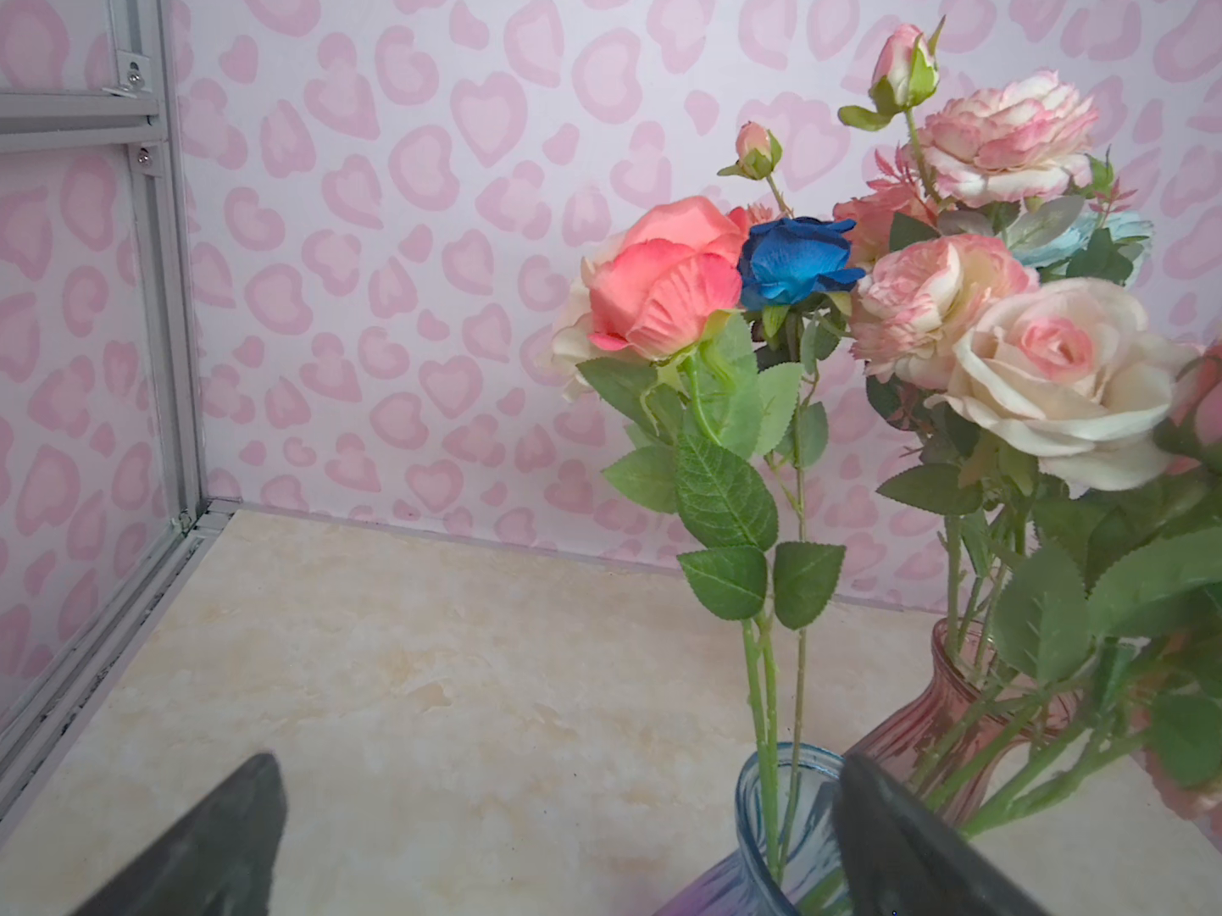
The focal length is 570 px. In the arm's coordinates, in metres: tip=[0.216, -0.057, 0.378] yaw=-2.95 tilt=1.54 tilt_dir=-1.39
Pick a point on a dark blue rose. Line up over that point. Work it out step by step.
Dark blue rose: at (797, 252)
Going straight down, the gripper lands: below the picture
Error right in the picture ≈ 0.099 m
Error up in the picture ≈ 0.214 m
Picture right, in the arm's axes = (cos(yaw), sin(yaw)) = (cos(-2.95), sin(-2.95)) = (-0.982, -0.190)
Picture up, in the arm's axes = (-sin(yaw), cos(yaw)) = (0.190, -0.982)
Move = error right × picture right + error up × picture up = 0.099 × (-0.982, -0.190) + 0.214 × (0.190, -0.982) = (-0.057, -0.229) m
New position = tip + move = (0.216, -0.057) + (-0.057, -0.229) = (0.159, -0.286) m
Length of the move = √((-0.057)² + (-0.229)²) = 0.236 m
Lined up before moving (within 0.02 m)? 0.236 ≥ 0.02, so no
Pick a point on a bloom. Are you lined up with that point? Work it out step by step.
Bloom: at (1063, 379)
Going straight down, the gripper lands: below the picture
Error right in the picture ≈ 0.186 m
Error up in the picture ≈ 0.145 m
Picture right, in the arm's axes = (cos(yaw), sin(yaw)) = (cos(-2.95), sin(-2.95)) = (-0.982, -0.190)
Picture up, in the arm's axes = (-sin(yaw), cos(yaw)) = (0.190, -0.982)
Move = error right × picture right + error up × picture up = 0.186 × (-0.982, -0.190) + 0.145 × (0.190, -0.982) = (-0.155, -0.178) m
New position = tip + move = (0.216, -0.057) + (-0.155, -0.178) = (0.061, -0.235) m
Length of the move = √((-0.155)² + (-0.178)²) = 0.236 m
Lined up (within 0.02 m)? 0.236 ≥ 0.02, so no
